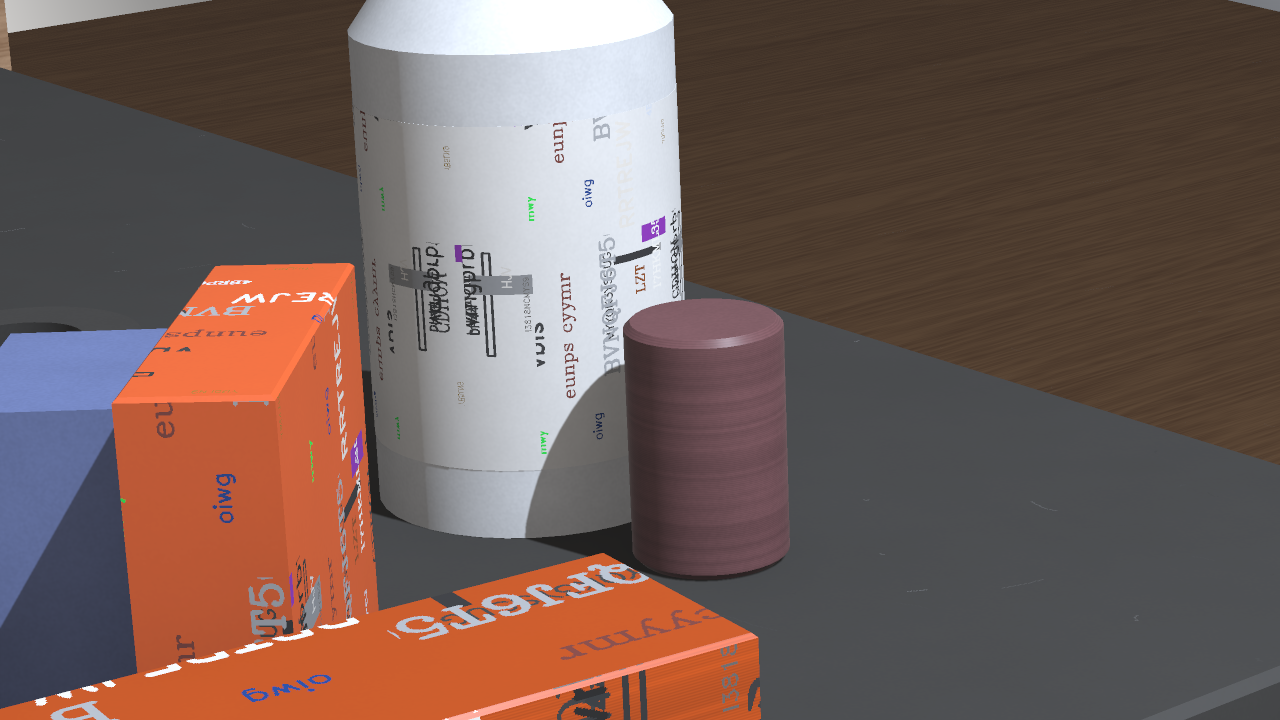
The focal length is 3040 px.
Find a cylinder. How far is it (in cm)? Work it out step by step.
Location: (707, 438)
Endpoints: (702, 299), (712, 579)
Size in pixels = sqrt((712 - 702)^2 + (579 - 299)^2) = 280 px
Physical size: about 5.7 cm
Depth = focal length * physical size / size in pixels = 3040 * 5.7 / 280 = 61.9 cm
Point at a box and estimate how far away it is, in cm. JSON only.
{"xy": [247, 465], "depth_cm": 49.2}
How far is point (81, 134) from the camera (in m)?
1.032
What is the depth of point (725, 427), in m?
0.601
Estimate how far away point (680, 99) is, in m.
4.731
